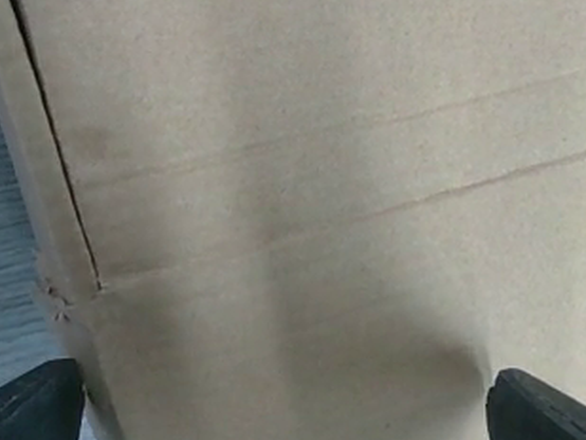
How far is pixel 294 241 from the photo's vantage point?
13.4 cm

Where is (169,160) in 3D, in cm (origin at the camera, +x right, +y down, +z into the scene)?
(-2.0, -1.0, 12.3)

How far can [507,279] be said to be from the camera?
15.3 centimetres

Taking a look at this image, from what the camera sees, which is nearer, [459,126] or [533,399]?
[533,399]

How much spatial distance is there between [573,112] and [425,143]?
0.036 meters

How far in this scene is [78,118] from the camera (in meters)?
0.117

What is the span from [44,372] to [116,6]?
0.065m

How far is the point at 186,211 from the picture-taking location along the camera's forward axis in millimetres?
126

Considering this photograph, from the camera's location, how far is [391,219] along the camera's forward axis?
0.141 metres

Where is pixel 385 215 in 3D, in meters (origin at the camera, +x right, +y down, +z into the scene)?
(0.017, -0.001, 0.140)

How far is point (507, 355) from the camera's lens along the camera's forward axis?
0.156 m

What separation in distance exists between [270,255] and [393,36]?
4.5 centimetres

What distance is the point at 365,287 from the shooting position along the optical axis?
0.141 meters

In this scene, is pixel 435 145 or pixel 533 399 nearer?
pixel 533 399

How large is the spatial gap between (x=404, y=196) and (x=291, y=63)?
1.30 inches

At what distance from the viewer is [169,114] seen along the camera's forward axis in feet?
0.401

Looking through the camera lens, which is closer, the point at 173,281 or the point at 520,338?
the point at 173,281

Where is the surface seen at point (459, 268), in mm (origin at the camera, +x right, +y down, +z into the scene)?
(33, 10, 148)

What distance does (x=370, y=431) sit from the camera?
0.145m

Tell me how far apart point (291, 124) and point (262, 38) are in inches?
0.59

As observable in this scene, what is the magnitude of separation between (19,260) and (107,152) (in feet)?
0.256
